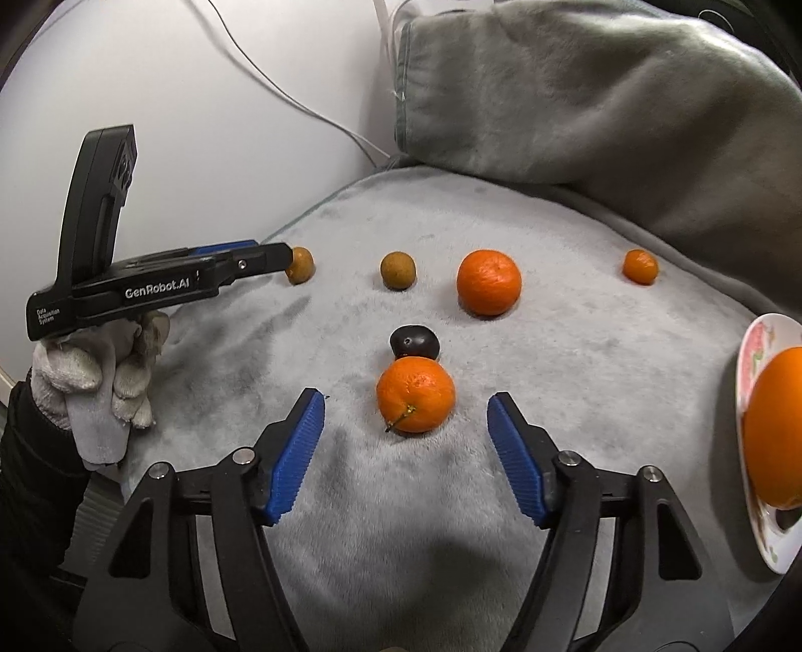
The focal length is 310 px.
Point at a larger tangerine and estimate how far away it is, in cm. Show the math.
Location: (489, 282)
Edge pixels: (488, 249), (488, 318)
Size in the image = 318 - 249 = 69 px
Physical size ≈ 4.2 cm
Depth = focal length · physical size / size in the image = 310 · 4.2 / 69 = 18.9 cm
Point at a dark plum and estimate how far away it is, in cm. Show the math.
Location: (415, 342)
Edge pixels: (389, 341), (439, 343)
Size in the image = √((439 - 389)² + (343 - 341)²) = 50 px
Physical size ≈ 2.7 cm
Depth = focal length · physical size / size in the image = 310 · 2.7 / 50 = 16.7 cm
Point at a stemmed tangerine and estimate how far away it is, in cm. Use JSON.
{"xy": [416, 395], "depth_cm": 13.2}
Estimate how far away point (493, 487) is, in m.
0.12
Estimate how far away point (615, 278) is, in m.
0.18
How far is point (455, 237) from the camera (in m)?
0.24
